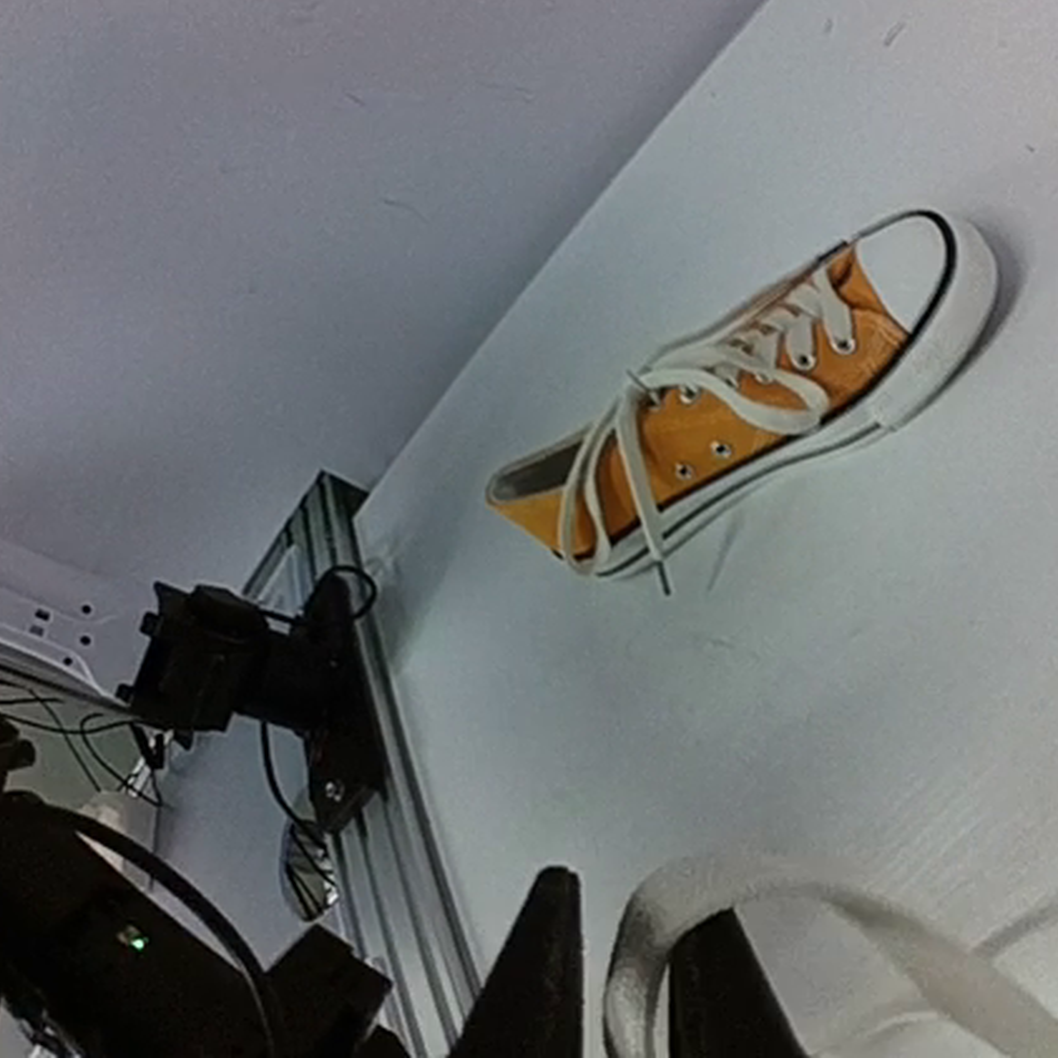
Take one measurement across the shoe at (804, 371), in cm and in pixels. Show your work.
Physical span ≈ 22.6 cm
Opposite edges: (550, 546), (985, 248)
Apparent span = √((985 - 550)² + (546 - 248)²) = 527 px
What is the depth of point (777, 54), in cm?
52.7
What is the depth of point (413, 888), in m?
0.433
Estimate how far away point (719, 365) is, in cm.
34.8
